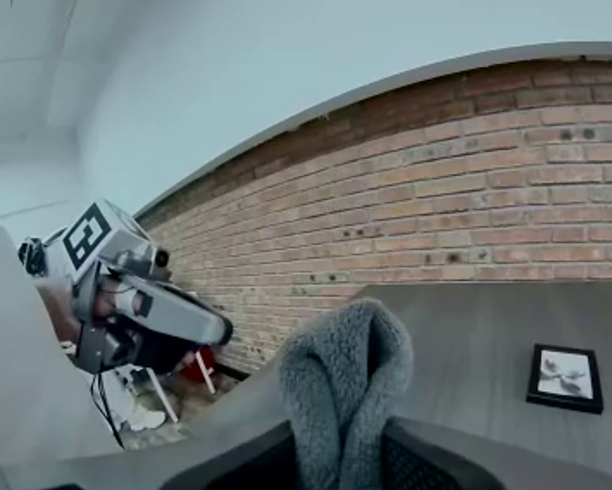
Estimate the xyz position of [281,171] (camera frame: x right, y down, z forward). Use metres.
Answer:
(-0.111, -0.331, 1.195)

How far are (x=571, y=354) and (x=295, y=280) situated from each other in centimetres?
110.3

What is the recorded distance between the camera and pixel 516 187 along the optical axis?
65.3 centimetres

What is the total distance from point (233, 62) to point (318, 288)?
1088mm

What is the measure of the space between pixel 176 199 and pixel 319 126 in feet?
4.03

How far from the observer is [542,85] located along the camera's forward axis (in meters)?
0.55

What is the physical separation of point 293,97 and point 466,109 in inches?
23.23

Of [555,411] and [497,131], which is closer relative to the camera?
[555,411]

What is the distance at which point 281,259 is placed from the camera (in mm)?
1293

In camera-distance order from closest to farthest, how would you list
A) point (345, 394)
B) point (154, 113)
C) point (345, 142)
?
point (345, 394), point (345, 142), point (154, 113)

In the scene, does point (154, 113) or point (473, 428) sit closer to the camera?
point (473, 428)

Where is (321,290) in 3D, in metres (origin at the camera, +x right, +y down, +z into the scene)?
(0.069, 0.208, 1.180)

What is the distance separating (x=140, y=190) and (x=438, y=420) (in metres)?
2.19

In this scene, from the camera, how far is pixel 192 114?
4.281 ft

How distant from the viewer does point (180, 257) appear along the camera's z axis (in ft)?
6.36

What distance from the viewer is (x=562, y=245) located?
57.9 cm

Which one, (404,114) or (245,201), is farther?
(245,201)

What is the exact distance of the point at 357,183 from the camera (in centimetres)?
98.5

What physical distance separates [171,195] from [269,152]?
1.01 m

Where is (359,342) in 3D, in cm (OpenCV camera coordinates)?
(1.9, 3.5, 8.9)

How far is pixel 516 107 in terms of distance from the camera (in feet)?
2.02

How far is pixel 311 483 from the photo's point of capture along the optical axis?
0.07 m

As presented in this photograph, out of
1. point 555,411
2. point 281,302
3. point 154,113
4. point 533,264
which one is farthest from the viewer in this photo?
point 154,113
